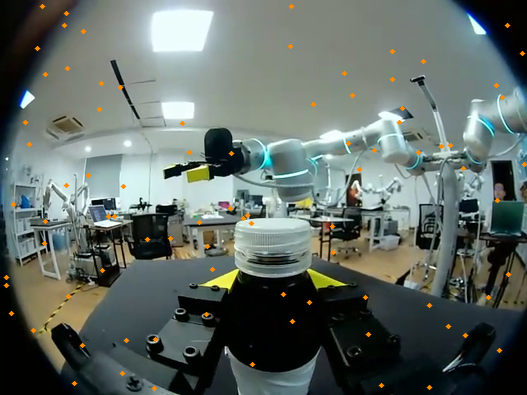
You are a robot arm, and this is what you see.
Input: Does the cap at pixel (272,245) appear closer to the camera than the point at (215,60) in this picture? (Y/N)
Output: Y
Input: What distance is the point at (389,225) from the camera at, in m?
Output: about 3.71 m
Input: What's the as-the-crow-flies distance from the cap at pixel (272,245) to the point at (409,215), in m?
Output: about 5.77 m
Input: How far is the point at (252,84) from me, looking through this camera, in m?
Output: about 1.59 m
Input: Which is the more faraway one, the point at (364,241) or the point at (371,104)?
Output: the point at (364,241)
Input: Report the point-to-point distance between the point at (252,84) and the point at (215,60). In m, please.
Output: about 0.56 m
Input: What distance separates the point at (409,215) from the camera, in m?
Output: about 4.02 m
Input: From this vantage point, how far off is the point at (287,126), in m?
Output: about 2.65 m
